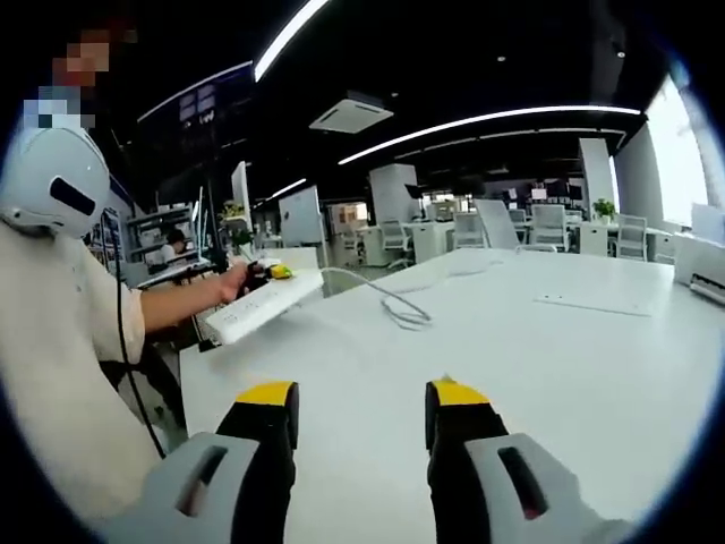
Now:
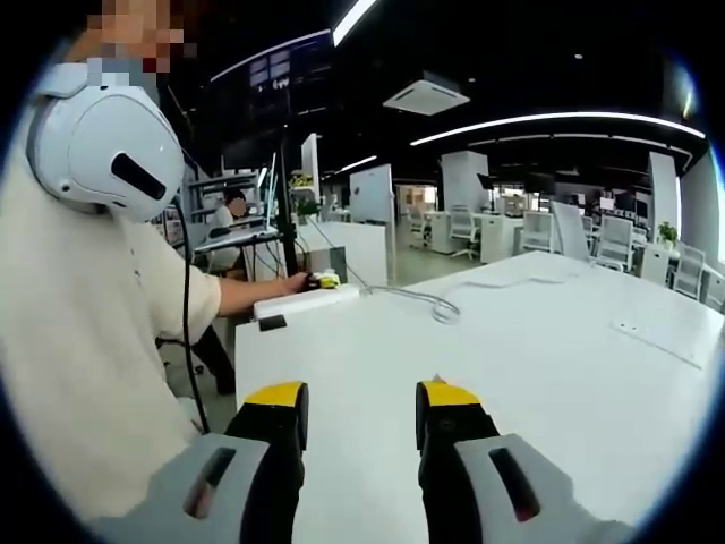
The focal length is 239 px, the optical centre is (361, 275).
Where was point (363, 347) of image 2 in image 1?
[288, 351]
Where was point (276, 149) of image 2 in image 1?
[206, 179]
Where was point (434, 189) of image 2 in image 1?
[365, 205]
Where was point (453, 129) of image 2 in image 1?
[379, 144]
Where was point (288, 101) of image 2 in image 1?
[212, 136]
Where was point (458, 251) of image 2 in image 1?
[393, 261]
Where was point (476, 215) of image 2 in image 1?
[406, 225]
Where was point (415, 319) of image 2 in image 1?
[335, 323]
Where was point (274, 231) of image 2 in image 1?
[207, 262]
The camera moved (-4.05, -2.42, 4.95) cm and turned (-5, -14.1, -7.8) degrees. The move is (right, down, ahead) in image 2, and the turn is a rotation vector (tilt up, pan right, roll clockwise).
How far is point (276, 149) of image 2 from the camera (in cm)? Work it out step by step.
Match in image 1: (206, 179)
Lens distortion: too large to triangulate
Estimated depth ≈ 78.4 cm
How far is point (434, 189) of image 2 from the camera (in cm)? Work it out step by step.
Match in image 1: (365, 205)
Lens distortion: small
Corrected for the turn = (365, 205) rotated by (5, 14.1, 7.8) degrees = (438, 184)
Parallax in y = 184 − 189 = -5 px, too small to triangulate
Estimated depth ≈ 544.4 cm
